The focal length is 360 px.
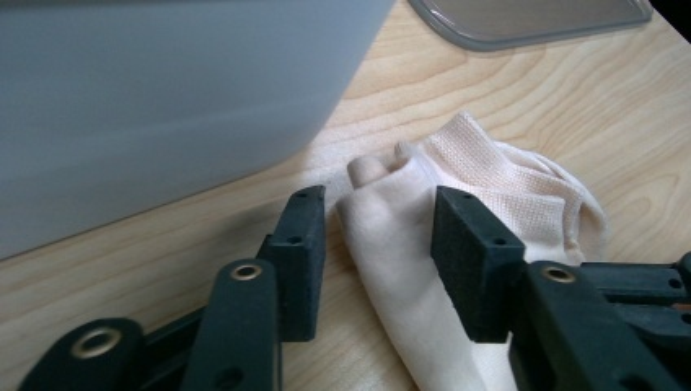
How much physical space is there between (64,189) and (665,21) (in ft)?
1.72

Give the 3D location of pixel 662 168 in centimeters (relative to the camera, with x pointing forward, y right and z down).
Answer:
(22.8, 20.6, -1.8)

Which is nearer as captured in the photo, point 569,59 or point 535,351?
point 535,351

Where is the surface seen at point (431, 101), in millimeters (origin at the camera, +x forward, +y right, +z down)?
(175, 42, -47)

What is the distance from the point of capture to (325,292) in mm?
114

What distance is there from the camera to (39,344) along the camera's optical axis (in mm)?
83

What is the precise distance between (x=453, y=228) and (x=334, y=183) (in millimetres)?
57

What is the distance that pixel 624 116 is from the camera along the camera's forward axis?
24.3 cm

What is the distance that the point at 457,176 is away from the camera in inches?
5.31

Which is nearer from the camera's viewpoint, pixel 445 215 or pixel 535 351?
pixel 535 351

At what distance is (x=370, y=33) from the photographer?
0.281ft

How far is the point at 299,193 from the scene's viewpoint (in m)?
0.10

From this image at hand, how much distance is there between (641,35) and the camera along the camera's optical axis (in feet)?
1.07

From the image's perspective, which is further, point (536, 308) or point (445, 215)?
point (445, 215)

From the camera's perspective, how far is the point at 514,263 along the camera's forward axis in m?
0.07

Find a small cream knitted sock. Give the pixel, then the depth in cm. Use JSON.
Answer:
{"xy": [491, 173], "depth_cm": 13.4}

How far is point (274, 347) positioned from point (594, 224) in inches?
5.86

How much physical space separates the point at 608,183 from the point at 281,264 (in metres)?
0.21
